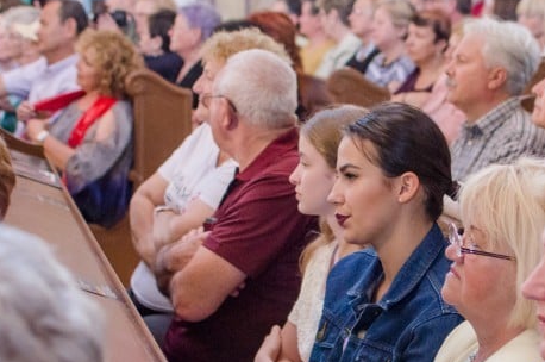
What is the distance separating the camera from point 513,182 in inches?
102

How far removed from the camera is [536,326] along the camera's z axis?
2553 mm

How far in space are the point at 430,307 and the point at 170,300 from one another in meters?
1.84

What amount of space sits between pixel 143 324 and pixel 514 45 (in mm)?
2566

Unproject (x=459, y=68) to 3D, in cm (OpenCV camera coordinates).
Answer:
(68, -41, 514)

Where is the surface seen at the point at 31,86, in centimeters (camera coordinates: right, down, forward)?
(-126, -49, 750)

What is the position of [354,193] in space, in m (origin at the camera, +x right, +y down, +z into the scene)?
(0.18, 0.03, 3.07)

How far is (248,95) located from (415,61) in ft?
8.88

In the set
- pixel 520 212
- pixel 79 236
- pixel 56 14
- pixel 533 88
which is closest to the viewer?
pixel 520 212

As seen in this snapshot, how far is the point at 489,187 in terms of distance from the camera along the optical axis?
8.57 feet

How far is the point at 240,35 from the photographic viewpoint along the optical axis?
542 cm

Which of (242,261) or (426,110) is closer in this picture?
(242,261)

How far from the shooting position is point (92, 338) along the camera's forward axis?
4.36 feet

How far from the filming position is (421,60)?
6909mm

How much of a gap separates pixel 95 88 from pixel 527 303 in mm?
3865

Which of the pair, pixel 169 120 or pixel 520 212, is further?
pixel 169 120

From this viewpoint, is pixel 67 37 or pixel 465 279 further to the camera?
pixel 67 37

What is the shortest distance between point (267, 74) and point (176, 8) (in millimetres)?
4015

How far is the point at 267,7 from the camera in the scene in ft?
31.6

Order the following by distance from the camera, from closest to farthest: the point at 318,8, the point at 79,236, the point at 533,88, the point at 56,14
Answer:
the point at 79,236 → the point at 533,88 → the point at 56,14 → the point at 318,8

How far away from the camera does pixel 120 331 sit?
2.82 meters

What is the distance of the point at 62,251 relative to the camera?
11.5 ft

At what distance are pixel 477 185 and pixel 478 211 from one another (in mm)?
55
